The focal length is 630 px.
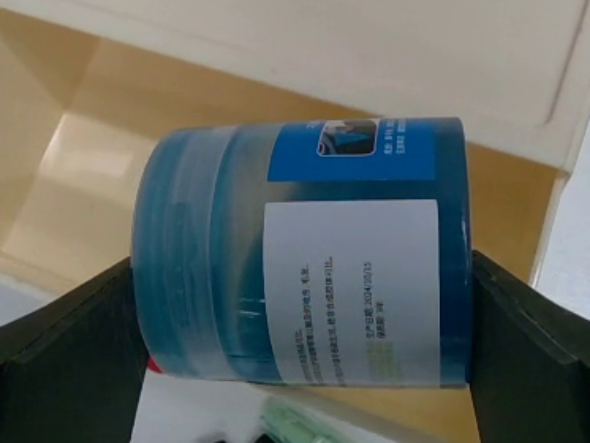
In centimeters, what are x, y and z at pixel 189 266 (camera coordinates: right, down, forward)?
(-2.1, 0.9, 12.6)

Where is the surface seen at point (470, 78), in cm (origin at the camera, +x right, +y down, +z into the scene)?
(5.2, -4.2, 18.0)

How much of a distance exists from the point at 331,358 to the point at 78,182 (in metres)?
0.204

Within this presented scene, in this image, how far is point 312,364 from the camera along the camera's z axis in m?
0.128

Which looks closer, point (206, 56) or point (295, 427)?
point (206, 56)

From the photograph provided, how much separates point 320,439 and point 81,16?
278 millimetres

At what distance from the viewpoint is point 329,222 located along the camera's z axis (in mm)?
120

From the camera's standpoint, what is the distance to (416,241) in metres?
0.117

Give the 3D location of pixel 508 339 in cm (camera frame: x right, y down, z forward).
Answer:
(3.7, 2.0, 10.6)

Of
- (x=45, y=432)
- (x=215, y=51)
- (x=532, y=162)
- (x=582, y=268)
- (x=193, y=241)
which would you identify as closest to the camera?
(x=45, y=432)

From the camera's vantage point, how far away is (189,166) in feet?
0.439

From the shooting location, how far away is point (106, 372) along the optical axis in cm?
11.8

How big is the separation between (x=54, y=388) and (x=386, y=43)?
0.453ft

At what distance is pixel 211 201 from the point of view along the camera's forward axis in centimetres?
12.8

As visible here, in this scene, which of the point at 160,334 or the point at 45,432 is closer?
the point at 45,432

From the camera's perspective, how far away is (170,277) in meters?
0.128

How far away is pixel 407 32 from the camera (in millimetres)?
188

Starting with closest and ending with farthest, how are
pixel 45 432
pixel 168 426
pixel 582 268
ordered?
pixel 45 432 → pixel 582 268 → pixel 168 426

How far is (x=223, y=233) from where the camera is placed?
12.5 centimetres

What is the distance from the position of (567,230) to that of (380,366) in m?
0.310

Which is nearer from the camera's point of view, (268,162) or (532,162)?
(268,162)

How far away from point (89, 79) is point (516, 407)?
25.5cm

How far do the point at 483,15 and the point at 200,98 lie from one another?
0.439 ft
